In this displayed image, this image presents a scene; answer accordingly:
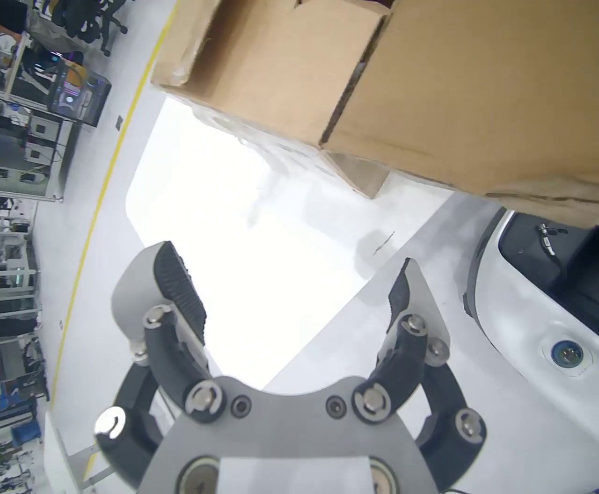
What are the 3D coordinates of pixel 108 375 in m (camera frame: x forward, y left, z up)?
(2.002, 1.740, -1.203)

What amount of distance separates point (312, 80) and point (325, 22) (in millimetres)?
38

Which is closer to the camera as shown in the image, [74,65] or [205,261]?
[205,261]

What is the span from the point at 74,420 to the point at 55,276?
6.276 feet

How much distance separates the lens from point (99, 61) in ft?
7.107

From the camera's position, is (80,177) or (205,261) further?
(80,177)

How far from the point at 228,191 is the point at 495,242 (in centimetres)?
56.8

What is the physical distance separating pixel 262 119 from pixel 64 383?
14.524 ft

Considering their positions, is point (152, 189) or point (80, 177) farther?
point (80, 177)

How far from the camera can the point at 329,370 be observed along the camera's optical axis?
92.8 cm

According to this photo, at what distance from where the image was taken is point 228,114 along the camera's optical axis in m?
0.176

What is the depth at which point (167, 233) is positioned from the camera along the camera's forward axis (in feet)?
1.609

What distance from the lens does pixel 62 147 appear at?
7.542ft

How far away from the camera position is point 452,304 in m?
0.715

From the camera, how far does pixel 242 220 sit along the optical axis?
0.380 metres

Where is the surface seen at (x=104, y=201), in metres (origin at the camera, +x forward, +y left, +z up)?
(2.003, 1.750, 0.436)

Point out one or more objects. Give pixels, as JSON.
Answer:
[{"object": "box", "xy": [421, 94]}]

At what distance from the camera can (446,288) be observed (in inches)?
28.49
